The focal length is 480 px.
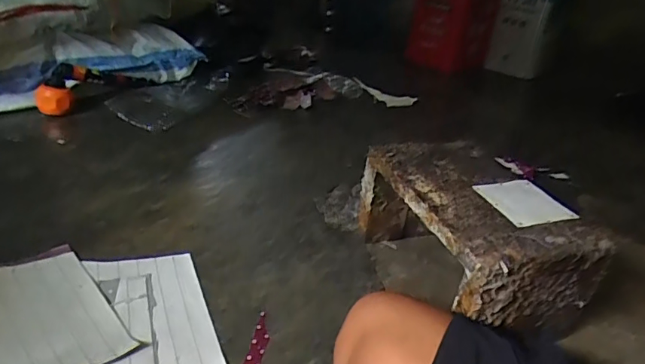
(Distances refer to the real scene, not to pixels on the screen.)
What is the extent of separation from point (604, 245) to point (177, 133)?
0.905 m

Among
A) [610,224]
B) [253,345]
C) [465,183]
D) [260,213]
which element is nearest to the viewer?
[253,345]

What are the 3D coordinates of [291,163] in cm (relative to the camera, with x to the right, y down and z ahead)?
(-7.1, -4.2, 110.8)

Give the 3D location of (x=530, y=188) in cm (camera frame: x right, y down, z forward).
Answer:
(30.6, 0.9, 69.9)

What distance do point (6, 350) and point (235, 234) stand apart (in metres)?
0.354

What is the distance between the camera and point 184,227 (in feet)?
2.667

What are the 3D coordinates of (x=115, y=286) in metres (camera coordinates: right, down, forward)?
(-0.290, 0.147, 0.668)

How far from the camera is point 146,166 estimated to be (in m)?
1.012

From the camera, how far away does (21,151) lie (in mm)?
1018

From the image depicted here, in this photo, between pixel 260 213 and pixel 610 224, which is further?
pixel 610 224

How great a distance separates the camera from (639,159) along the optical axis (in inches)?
56.33

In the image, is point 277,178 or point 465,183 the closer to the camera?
point 465,183

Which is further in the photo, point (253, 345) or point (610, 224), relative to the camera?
point (610, 224)

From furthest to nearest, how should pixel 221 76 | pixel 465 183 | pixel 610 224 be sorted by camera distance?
pixel 221 76 > pixel 610 224 > pixel 465 183

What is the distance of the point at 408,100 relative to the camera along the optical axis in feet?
5.043

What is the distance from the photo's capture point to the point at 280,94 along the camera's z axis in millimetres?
1366

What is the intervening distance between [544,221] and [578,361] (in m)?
0.190

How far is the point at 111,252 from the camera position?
2.431ft

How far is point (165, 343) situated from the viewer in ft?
1.953

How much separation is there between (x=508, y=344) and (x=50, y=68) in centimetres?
121.1

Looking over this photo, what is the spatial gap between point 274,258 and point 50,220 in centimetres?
39.4

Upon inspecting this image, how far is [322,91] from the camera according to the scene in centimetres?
139.9

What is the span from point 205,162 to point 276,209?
24.5 centimetres
